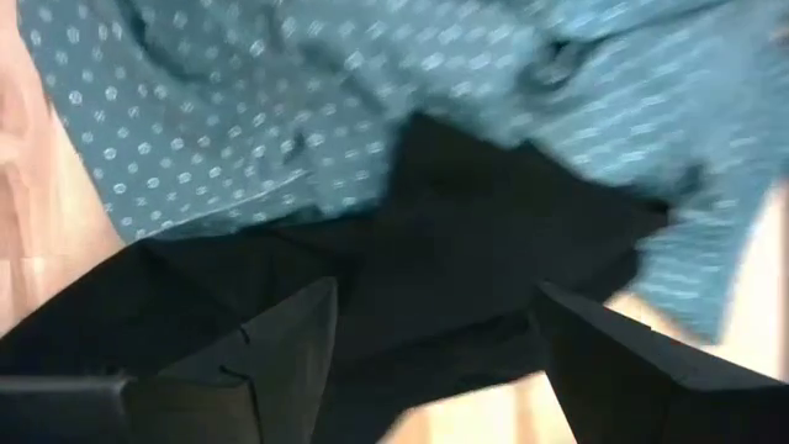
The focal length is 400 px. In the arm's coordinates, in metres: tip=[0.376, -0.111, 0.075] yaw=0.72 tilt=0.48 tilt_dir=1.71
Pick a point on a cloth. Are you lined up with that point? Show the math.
Cloth: pixel (234, 100)
Spot straight below the gripper: (411, 287)
Error right in the image ≈ -0.055 m
Error up in the image ≈ 0.057 m
Image right, in the arm's axes = (cos(yaw), sin(yaw)) = (cos(0.72), sin(0.72)) = (0.752, 0.659)
Image up, in the arm's axes = (-sin(yaw), cos(yaw)) = (-0.659, 0.752)
Move = error right × image right + error up × image up = -0.055 × (0.752, 0.659) + 0.057 × (-0.659, 0.752) = (-0.079, 0.007) m
New position = tip + move = (0.376, -0.111) + (-0.079, 0.007) = (0.297, -0.104) m
Distance to move = √((-0.079)² + 0.007²) = 0.079 m
Lined up (within 0.02 m)? 0.079 ≥ 0.02, so no
